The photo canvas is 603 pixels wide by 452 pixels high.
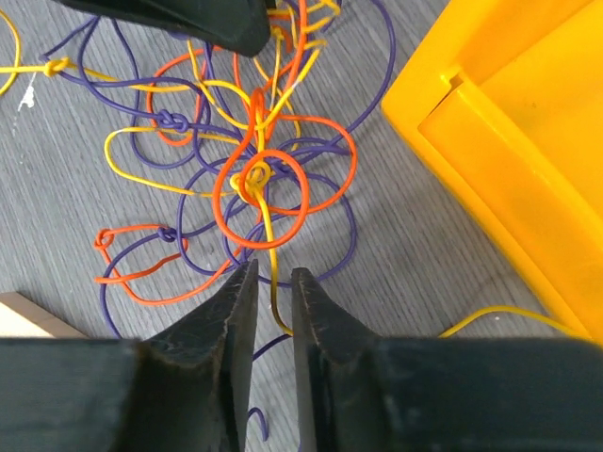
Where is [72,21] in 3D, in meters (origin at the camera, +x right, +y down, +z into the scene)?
(-0.116, -0.104, 0.199)

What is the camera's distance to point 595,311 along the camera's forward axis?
0.369 ft

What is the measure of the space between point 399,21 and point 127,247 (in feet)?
0.50

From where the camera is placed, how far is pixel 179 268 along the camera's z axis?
18.1 centimetres

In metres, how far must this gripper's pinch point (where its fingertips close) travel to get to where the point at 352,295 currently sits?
0.04

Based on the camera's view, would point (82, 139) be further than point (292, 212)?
Yes

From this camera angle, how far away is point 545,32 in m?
0.14

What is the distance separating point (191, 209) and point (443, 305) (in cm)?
11.2

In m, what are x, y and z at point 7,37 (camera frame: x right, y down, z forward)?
(-0.157, -0.101, 0.208)

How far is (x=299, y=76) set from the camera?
16.4 cm

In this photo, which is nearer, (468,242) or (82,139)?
(468,242)

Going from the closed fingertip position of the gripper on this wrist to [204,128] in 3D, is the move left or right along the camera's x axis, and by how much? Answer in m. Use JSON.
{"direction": "left", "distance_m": 0.031}

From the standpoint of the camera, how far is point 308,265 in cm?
16.8

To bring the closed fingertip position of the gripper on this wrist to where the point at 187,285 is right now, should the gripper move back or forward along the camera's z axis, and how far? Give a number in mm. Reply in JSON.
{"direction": "forward", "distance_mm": 30}

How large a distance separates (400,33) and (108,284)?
16.9cm

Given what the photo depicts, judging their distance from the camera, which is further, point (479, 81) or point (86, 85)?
point (86, 85)

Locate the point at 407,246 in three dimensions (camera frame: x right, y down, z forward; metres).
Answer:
(0.041, 0.008, 0.159)

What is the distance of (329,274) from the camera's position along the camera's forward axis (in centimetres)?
16.4

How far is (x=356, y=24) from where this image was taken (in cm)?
16.7

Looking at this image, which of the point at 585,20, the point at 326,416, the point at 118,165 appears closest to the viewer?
the point at 326,416

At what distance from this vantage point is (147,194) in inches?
7.31

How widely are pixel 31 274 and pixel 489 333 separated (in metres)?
0.21

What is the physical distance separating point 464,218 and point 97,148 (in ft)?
0.55

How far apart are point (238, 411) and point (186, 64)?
6.14 inches

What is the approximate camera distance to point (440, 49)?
0.11m

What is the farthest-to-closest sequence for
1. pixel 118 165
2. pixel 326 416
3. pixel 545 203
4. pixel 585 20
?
pixel 118 165, pixel 585 20, pixel 545 203, pixel 326 416

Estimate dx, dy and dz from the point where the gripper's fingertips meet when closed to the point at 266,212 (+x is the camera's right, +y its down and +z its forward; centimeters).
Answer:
(-0.2, -2.2, 0.1)
